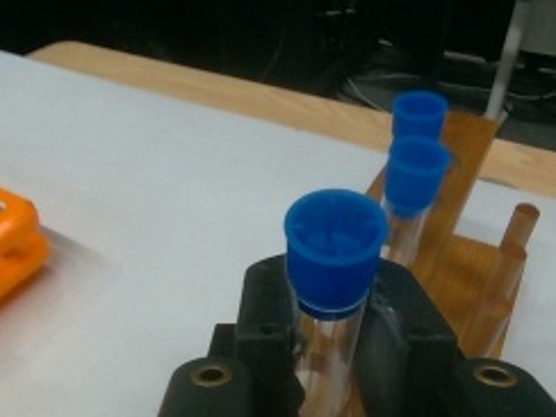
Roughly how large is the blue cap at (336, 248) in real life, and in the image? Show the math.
Physical size ≈ 1.9 cm
Edges: (336, 190), (336, 317)
Size in the image = 317 - 190 = 127 px
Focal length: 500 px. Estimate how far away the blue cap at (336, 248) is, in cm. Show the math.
Distance from the camera = focal length × physical size / size in the image = 500 × 1.9 / 127 = 7.5 cm
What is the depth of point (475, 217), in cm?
30.9
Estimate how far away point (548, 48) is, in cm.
142.6
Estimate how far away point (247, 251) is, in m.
0.294
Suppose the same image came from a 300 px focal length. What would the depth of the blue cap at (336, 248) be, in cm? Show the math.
Distance from the camera = focal length × physical size / size in the image = 300 × 1.9 / 127 = 4.5 cm
